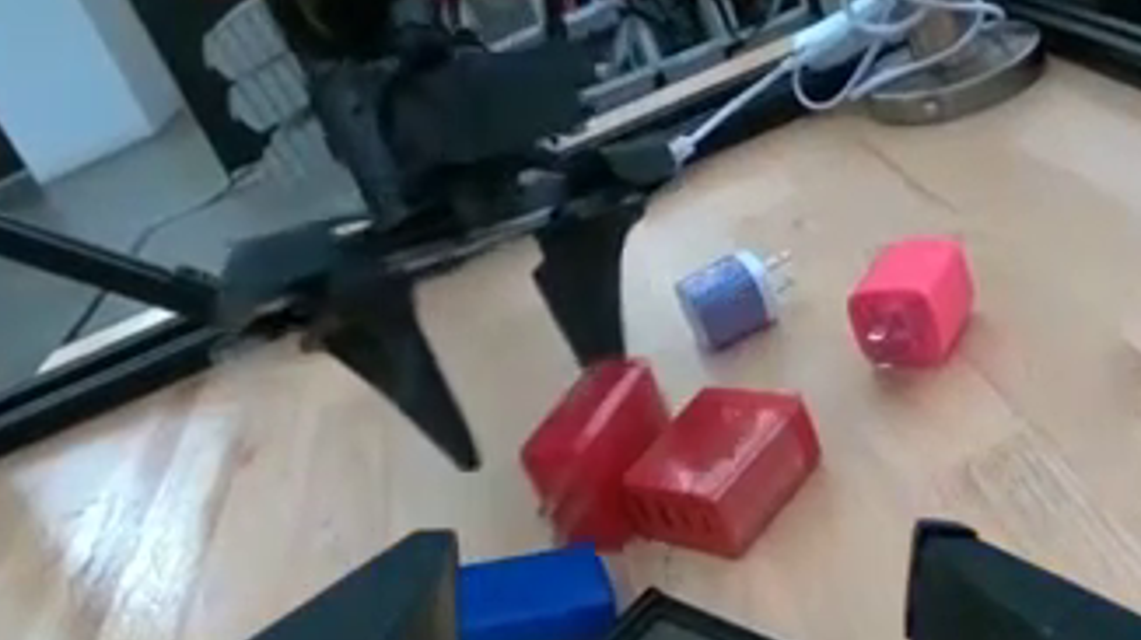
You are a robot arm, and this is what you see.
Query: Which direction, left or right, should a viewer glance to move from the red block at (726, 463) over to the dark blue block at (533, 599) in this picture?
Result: Left
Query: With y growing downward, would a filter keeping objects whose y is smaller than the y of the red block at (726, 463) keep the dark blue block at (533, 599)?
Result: No
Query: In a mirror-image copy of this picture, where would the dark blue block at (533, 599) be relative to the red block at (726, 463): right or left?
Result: Right
